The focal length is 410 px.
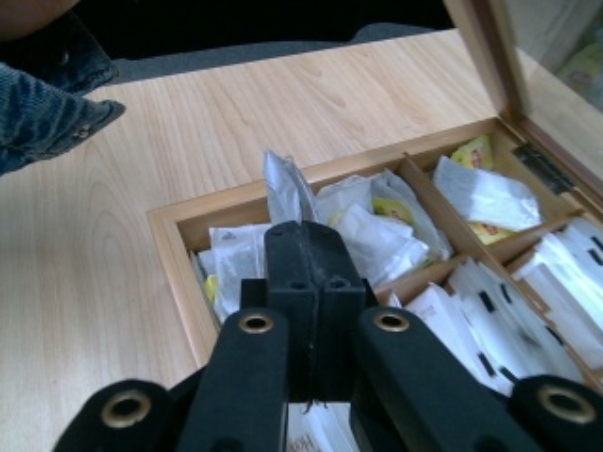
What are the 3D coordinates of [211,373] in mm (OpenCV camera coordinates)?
(-13, 22, 60)

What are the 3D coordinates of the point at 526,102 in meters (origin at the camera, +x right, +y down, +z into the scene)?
(0.118, -0.065, 0.227)

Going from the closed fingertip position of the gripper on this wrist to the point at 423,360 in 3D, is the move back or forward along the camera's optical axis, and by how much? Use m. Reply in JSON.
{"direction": "back", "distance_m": 0.048}

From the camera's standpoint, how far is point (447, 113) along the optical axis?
1.291ft

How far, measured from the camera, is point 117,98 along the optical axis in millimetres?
347

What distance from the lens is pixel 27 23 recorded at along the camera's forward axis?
0.160 metres

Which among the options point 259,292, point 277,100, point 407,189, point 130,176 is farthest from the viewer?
point 277,100

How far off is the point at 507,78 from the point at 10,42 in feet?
0.779

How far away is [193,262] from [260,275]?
0.127ft

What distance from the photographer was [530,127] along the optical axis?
25.0cm

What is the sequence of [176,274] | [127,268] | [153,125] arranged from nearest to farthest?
[176,274], [127,268], [153,125]

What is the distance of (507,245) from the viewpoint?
0.218 m

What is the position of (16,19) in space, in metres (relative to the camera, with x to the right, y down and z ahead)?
(-0.116, -0.084, 0.156)

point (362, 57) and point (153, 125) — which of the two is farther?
point (362, 57)

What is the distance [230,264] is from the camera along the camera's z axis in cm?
20.4

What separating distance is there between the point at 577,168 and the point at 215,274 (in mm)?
204

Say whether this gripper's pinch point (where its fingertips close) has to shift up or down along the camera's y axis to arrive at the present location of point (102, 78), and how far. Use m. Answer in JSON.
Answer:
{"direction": "up", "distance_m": 0.078}

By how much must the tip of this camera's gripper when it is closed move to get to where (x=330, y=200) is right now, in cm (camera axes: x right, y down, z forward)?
(1.7, -2.1, 11.9)

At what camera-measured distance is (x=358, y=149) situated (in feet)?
1.146

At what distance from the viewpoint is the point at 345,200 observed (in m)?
0.234

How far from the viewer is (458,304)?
0.196 metres

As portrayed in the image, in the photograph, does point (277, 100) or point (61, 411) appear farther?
point (277, 100)

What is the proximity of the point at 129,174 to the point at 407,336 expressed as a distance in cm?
27.9

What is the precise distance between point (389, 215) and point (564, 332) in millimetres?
98

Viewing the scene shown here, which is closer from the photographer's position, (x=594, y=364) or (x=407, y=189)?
(x=594, y=364)

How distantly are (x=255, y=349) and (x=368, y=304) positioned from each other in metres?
0.033

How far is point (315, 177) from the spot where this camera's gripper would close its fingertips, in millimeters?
114
